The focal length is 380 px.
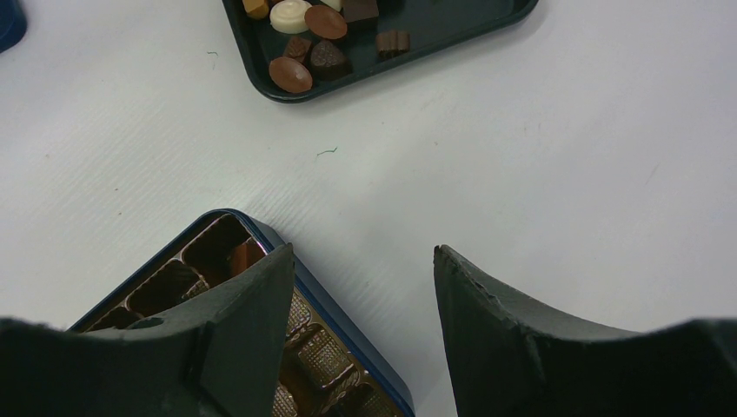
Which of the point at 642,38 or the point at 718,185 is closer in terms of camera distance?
the point at 718,185

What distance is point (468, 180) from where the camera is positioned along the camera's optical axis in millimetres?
281

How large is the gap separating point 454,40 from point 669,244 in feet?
0.700

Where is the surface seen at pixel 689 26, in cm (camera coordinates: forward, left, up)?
(29.5, -25.6, 14.5)

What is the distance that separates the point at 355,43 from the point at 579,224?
0.223m

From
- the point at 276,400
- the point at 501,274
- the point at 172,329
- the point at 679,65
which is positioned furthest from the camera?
the point at 679,65

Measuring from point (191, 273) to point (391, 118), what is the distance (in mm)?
183

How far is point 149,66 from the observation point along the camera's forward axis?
0.318 m

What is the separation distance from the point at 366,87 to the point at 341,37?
4.3 cm

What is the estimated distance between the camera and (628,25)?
29.9 centimetres

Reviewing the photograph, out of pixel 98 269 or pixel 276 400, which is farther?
pixel 98 269

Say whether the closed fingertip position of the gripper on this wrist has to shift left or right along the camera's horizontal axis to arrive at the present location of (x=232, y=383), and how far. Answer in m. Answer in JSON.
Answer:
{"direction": "left", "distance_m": 0.027}

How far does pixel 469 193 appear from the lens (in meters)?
0.279

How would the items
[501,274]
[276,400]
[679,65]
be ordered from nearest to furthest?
[276,400], [501,274], [679,65]

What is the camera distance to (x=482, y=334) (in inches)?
3.37

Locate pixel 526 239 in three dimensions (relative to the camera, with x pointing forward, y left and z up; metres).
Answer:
(0.269, -0.115, -0.021)

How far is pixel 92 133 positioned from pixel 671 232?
0.452 m

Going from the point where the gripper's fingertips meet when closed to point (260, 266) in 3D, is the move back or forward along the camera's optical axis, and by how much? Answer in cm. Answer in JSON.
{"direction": "back", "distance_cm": 3.4}

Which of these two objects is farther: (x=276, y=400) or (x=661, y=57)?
(x=661, y=57)

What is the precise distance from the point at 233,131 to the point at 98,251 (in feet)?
0.454

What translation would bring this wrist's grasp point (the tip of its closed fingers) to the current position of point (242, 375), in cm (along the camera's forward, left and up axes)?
(-6.3, 2.7, -2.2)

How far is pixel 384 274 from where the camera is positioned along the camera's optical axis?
0.887 feet

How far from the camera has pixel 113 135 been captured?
0.307m

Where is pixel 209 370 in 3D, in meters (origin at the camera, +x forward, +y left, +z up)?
(0.069, 0.029, -0.030)

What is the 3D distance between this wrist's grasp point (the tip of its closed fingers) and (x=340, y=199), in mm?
138

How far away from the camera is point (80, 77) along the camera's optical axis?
1.050ft

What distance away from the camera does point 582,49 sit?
0.297 meters
